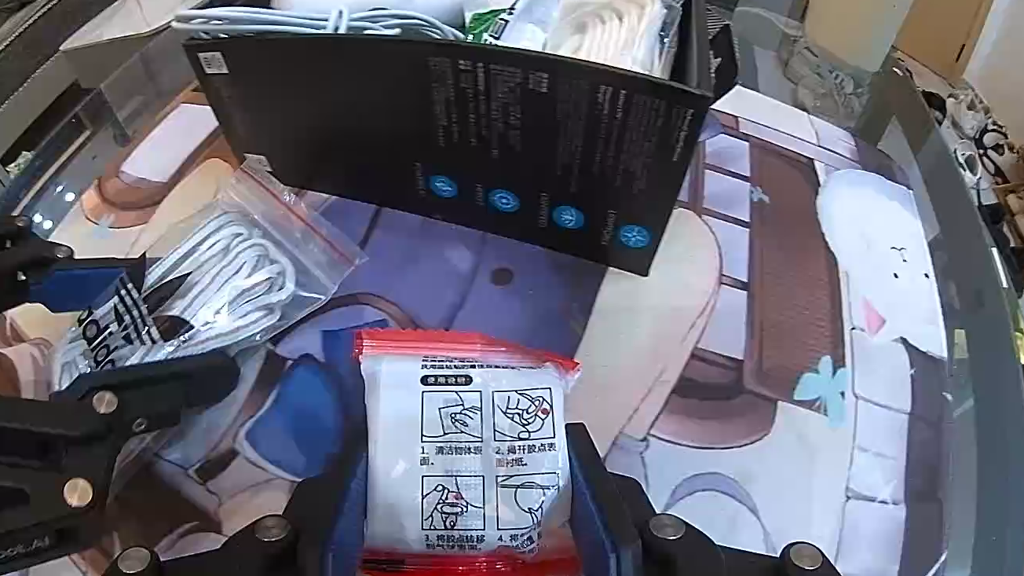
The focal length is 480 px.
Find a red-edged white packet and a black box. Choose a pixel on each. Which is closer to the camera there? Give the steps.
Red-edged white packet: at (467, 403), depth ≈ 11.0 cm
Black box: at (484, 143), depth ≈ 13.3 cm
Depths: 11.0 < 13.3
Answer: red-edged white packet
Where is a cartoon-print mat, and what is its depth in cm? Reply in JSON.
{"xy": [796, 412], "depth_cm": 12.6}
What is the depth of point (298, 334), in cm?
15.2
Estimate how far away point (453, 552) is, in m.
0.096
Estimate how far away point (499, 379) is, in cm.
11.2
